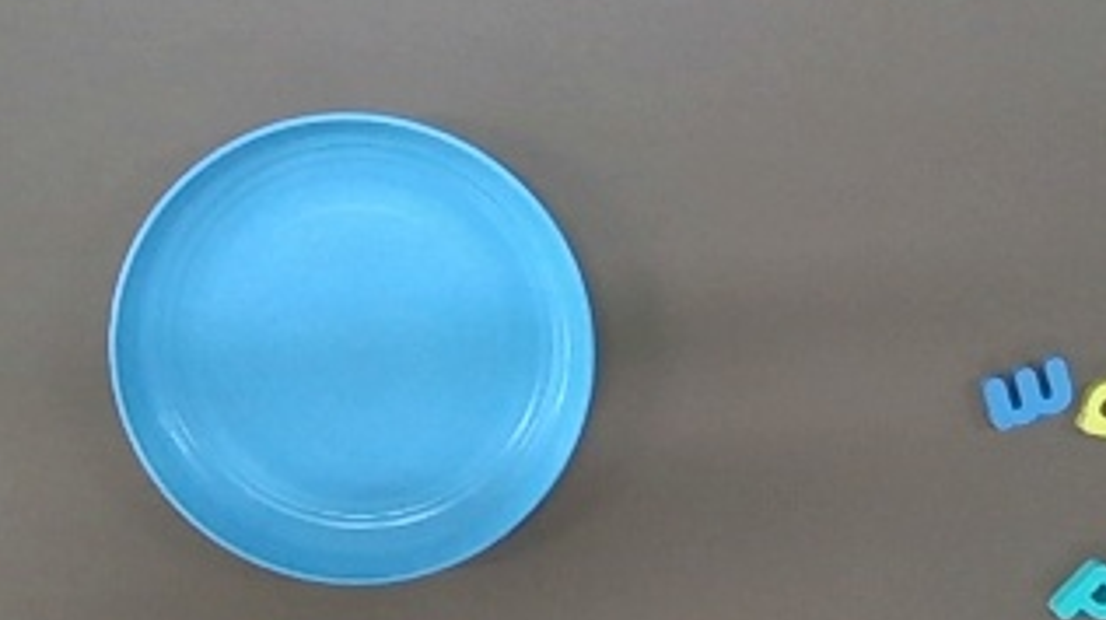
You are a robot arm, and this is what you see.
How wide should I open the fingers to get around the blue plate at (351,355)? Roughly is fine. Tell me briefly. In reality, the blue plate at (351,355) is 0.20 m wide.
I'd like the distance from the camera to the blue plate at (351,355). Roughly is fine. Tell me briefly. Seen from the camera, the blue plate at (351,355) lies at a depth of 0.58 m.
